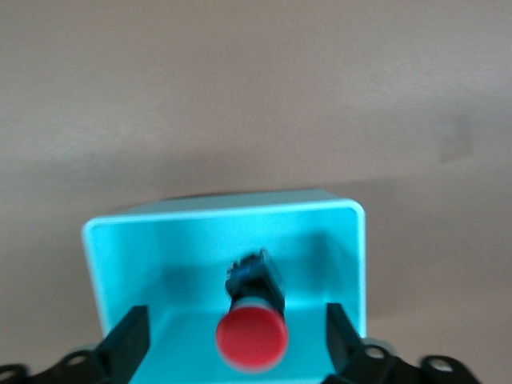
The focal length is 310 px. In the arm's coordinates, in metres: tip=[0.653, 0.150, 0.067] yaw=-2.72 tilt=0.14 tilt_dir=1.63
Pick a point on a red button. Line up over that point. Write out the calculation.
Red button: pixel (250, 337)
Where the gripper would land: (239, 312)
Gap right in the image ≈ 0.007 m
Gap up in the image ≈ -0.010 m
Image right, in the arm's axes = (cos(yaw), sin(yaw)) = (cos(-2.72), sin(-2.72)) = (-0.912, -0.409)
Image up, in the arm's axes = (-sin(yaw), cos(yaw)) = (0.409, -0.912)
Move = gap right · image right + gap up · image up = 0.007 · (-0.912, -0.409) + (-0.010) · (0.409, -0.912) = (-0.010, 0.006) m
Target = tip + move = (0.653, 0.150) + (-0.010, 0.006) = (0.643, 0.156) m
Length of the move = √((-0.010)² + 0.006²) = 0.012 m
Lined up already (within 0.02 m)? 0.012 < 0.02, so yes
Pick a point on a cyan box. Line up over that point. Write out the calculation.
Cyan box: pixel (351, 265)
Where the gripper would land: (239, 312)
Gap right in the image ≈ 0.063 m
Gap up in the image ≈ 0.019 m
Image right, in the arm's axes = (cos(yaw), sin(yaw)) = (cos(-2.72), sin(-2.72)) = (-0.912, -0.409)
Image up, in the arm's axes = (-sin(yaw), cos(yaw)) = (0.409, -0.912)
Move = gap right · image right + gap up · image up = 0.063 · (-0.912, -0.409) + 0.019 · (0.409, -0.912) = (-0.050, -0.043) m
Target = tip + move = (0.653, 0.150) + (-0.050, -0.043) = (0.603, 0.107) m
Length of the move = √((-0.050)² + (-0.043)²) = 0.066 m
Lined up already (within 0.02 m)? 0.066 ≥ 0.02, so no
